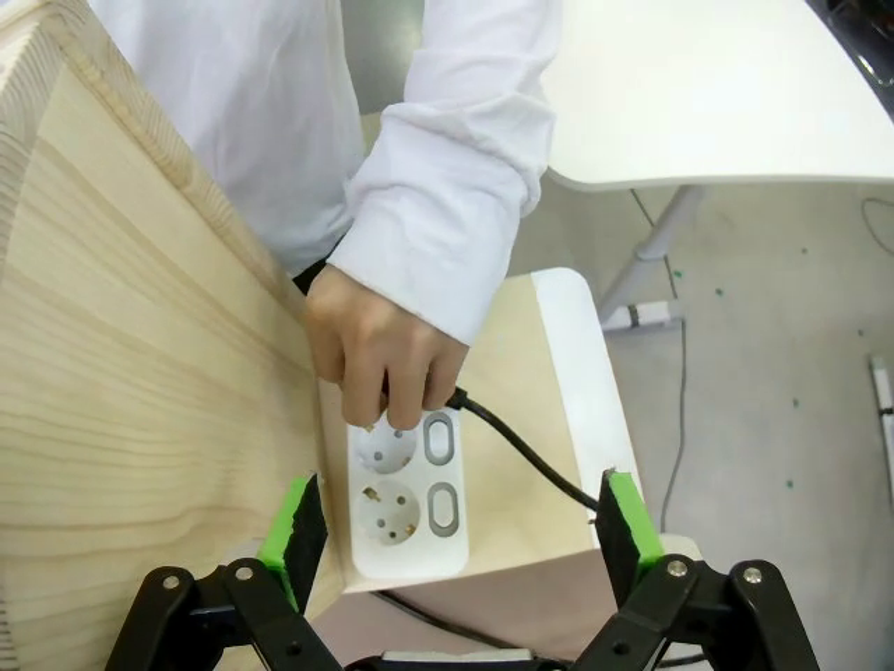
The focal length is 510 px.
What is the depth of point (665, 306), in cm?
133.6
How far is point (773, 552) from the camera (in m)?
1.144
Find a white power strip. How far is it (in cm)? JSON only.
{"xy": [405, 474], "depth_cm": 29.0}
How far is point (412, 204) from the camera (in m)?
0.223
